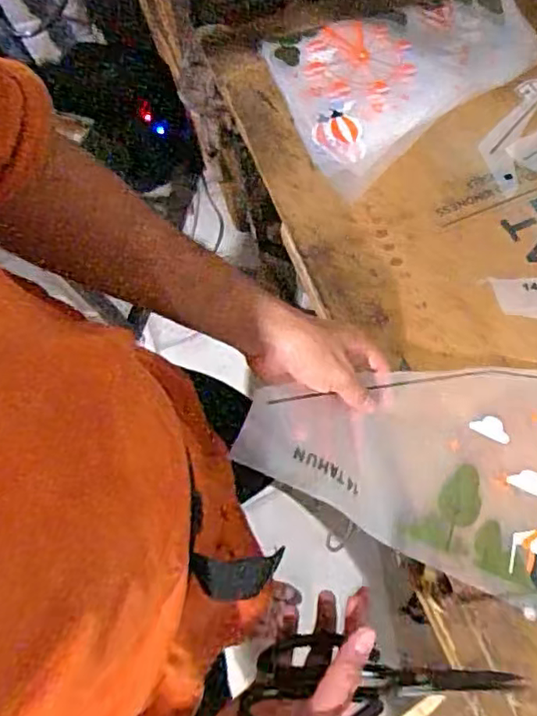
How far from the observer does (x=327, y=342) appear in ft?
1.61

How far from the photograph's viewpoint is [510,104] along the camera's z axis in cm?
71.3

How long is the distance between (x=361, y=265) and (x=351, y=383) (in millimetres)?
195

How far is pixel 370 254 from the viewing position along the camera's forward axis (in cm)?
65.5

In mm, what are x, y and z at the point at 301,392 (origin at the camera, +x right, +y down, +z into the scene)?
(32, 20, 509)

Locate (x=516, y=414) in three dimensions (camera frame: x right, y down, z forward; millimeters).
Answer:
(242, 50, 569)

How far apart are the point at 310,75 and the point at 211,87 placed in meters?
0.15

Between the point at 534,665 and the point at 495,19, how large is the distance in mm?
812

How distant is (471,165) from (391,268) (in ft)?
0.61

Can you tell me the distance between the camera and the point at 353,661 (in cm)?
46.2

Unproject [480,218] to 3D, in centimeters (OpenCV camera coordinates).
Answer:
(25.4, -16.7, 65.8)

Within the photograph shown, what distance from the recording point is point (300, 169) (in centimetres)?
70.1

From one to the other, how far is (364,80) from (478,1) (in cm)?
28.4

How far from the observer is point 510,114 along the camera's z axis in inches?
27.72

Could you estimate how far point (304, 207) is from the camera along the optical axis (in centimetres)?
68.7

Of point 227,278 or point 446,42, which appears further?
point 446,42

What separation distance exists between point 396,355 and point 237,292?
22.3cm

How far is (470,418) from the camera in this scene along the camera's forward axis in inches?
22.39

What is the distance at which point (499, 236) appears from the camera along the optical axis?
2.123 feet
